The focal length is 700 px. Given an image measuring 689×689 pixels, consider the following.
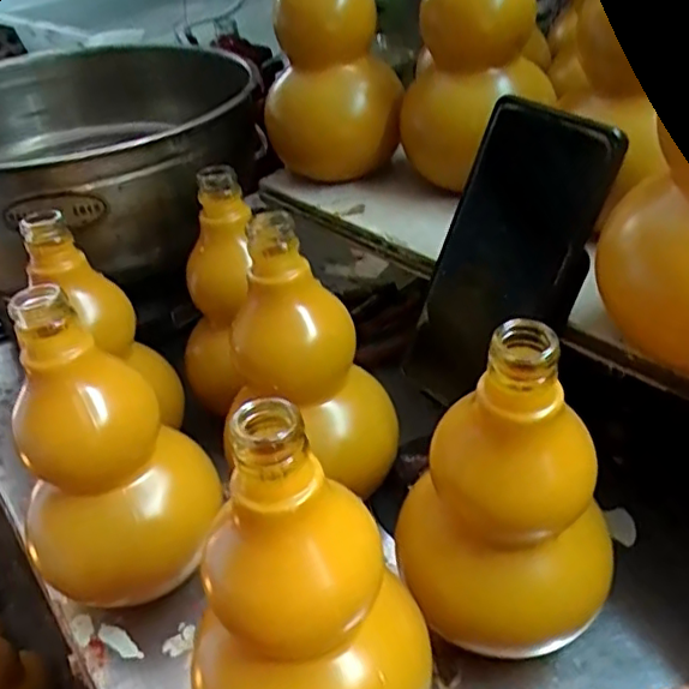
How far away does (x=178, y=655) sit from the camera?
35.9 centimetres

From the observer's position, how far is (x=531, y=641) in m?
0.32

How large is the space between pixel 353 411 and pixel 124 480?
126 millimetres

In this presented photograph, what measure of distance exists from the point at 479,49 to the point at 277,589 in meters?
0.33

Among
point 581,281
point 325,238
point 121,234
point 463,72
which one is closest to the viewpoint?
point 581,281

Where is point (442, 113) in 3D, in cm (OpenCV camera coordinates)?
(6.3, -14.9, 45.2)

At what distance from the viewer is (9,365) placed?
23.03 inches

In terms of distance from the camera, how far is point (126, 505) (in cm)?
35.2

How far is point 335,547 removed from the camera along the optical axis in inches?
9.89

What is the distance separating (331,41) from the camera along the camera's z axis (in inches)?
18.54

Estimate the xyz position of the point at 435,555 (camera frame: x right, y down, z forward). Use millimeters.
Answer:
(43, 100, 332)

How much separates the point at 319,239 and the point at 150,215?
0.656 ft

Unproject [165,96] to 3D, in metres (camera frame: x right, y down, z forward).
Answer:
(-0.163, -0.225, 0.634)

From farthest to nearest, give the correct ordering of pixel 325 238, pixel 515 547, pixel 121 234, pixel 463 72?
1. pixel 325 238
2. pixel 121 234
3. pixel 463 72
4. pixel 515 547

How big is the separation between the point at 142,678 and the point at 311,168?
14.97 inches

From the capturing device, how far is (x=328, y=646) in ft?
0.86

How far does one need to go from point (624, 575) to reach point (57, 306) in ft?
1.04

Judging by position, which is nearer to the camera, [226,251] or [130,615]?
[130,615]

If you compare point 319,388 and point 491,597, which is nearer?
point 491,597

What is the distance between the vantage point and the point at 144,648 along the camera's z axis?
14.37 inches

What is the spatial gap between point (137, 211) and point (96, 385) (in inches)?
8.37

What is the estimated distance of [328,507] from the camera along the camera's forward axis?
9.81 inches

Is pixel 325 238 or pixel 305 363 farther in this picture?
pixel 325 238
